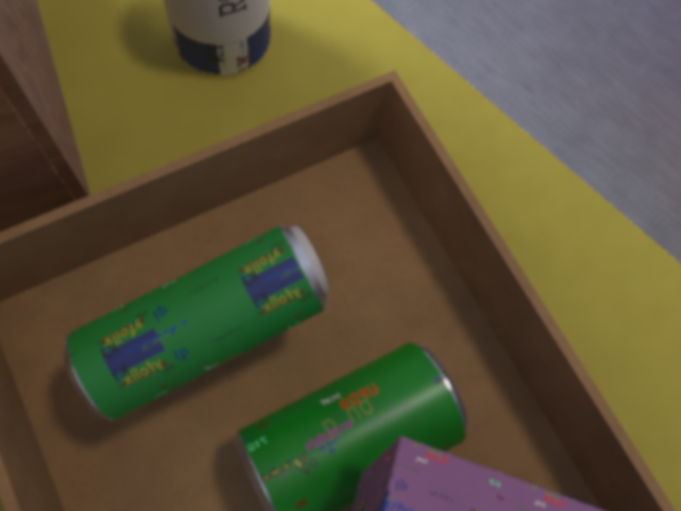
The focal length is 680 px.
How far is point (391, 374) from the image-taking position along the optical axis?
38.1 centimetres

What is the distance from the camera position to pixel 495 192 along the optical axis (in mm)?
498

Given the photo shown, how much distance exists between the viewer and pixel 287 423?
1.212ft

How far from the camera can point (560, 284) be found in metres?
0.477

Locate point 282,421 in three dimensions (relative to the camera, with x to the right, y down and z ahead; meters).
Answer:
(-0.032, 0.091, 0.372)

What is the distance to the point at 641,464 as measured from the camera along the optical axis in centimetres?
36.3

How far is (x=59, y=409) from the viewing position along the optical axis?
1.371ft

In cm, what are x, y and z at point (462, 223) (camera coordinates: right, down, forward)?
(7.7, -2.0, 42.9)

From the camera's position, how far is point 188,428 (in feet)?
1.378

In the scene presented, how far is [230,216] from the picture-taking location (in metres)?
0.471

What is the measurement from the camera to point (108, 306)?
17.42 inches

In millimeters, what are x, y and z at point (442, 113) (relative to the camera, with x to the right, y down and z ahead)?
(77, -107, 517)
